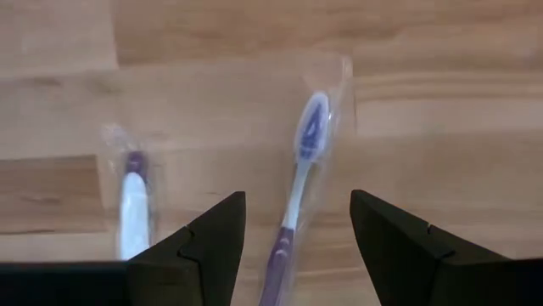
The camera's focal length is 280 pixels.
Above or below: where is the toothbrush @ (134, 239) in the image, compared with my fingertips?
below

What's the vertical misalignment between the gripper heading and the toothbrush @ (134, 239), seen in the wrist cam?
3.9 cm down

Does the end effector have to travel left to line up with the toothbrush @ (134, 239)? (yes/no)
yes

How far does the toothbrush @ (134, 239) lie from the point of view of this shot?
14.6 cm

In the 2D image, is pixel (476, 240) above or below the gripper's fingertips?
below

